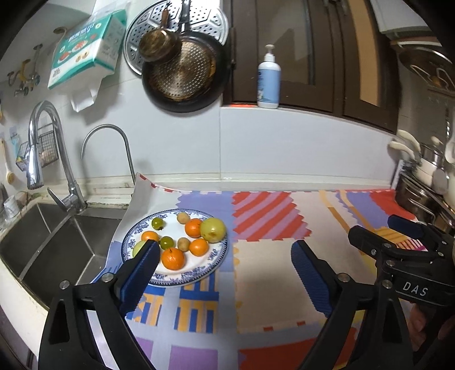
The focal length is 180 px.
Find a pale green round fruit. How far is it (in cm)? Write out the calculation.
Position in the image: (212, 228)
Opposite edges: (200, 230), (226, 230)
Span in pixels = 226 - 200 = 26 px
Actual span ≈ 4.8 cm
Depth = focal length × actual span / span in pixels = 180 × 4.8 / 26 = 33.2 cm
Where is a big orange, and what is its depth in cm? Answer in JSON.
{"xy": [173, 257], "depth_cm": 26.8}
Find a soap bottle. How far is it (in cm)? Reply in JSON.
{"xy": [269, 71], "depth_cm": 36.1}
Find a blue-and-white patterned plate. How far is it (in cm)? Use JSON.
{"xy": [196, 267], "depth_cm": 27.9}
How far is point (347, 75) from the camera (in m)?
0.382
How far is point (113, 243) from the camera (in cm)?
34.7
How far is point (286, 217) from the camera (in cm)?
41.5
